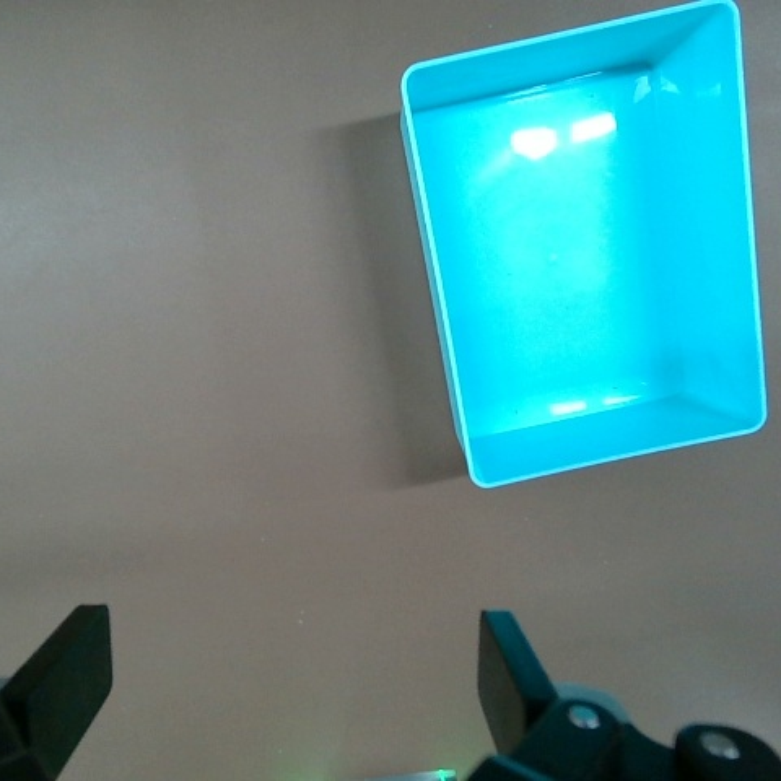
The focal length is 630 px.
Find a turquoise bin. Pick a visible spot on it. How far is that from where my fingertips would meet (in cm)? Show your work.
Where the fingertips would meet: pixel (301, 622), depth: about 16.4 cm
Turquoise bin: pixel (578, 163), depth: about 55.6 cm
Ahead = object depth - fingertip depth = 55.6 - 16.4 = 39.2 cm
Right of the fingertips: about 22.0 cm
Down from the fingertips: about -26.4 cm
Straight-line distance = sqrt(ahead^2 + right^2 + down^2) = sqrt(39.2^2 + 22.0^2 + (-26.4)^2) = 52.1 cm
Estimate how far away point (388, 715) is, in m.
0.666
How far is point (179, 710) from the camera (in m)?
0.660
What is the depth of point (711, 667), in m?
0.662
